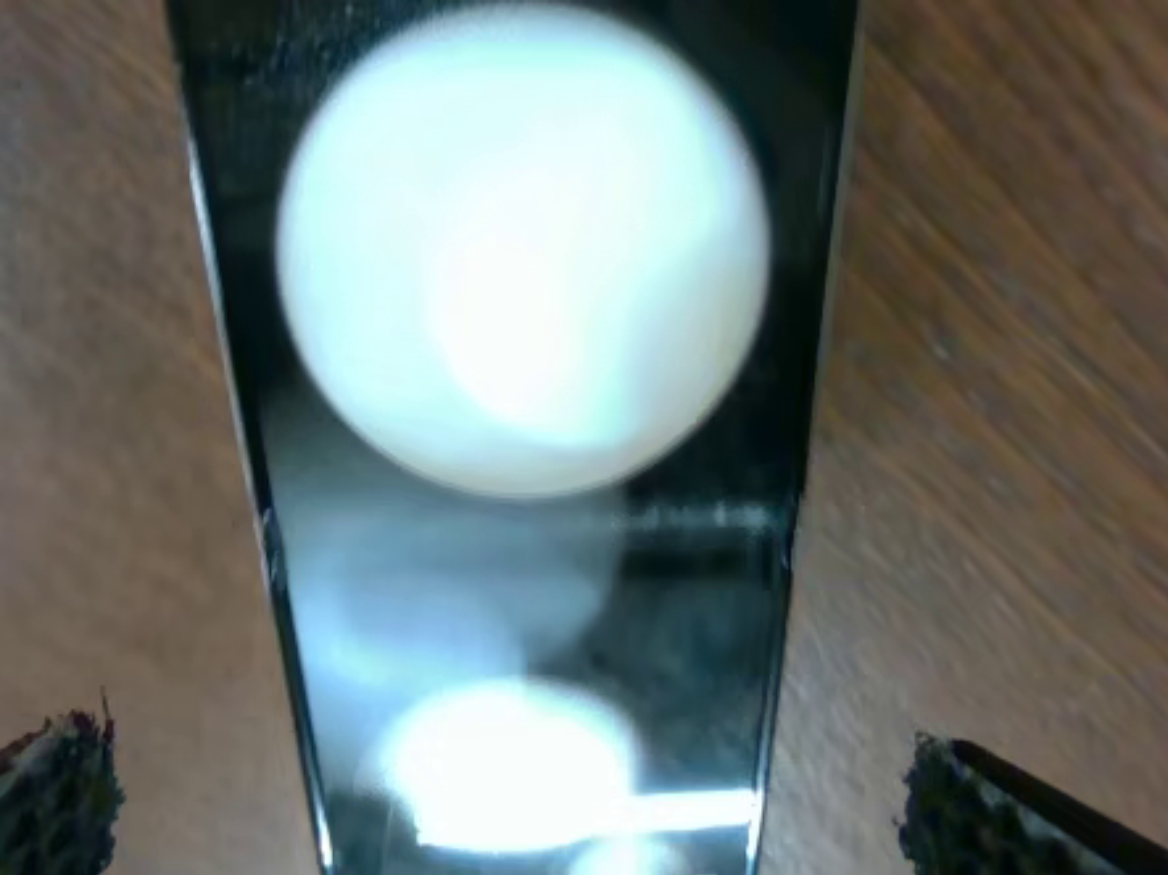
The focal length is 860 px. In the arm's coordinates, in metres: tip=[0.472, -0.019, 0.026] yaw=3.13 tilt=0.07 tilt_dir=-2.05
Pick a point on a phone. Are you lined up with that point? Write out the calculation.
Phone: at (515, 531)
Spot straight below the gripper: (517, 638)
Error right in the image ~ 0.000 m
Error up in the image ~ 0.017 m
Image right, in the arm's axes = (cos(yaw), sin(yaw)) = (cos(3.13), sin(3.13)) = (-1.000, 0.012)
Image up, in the arm's axes = (-sin(yaw), cos(yaw)) = (-0.012, -1.000)
Move = error right * image right + error up * image up = 0.000 * (-1.000, 0.012) + 0.017 * (-0.012, -1.000) = (0.000, -0.017) m
New position = tip + move = (0.472, -0.019) + (0.000, -0.017) = (0.472, -0.036) m
Length of the move = sqrt(0.000**2 + (-0.017)**2) = 0.017 m
Lined up (within 0.02 m)? 0.017 < 0.02, so yes
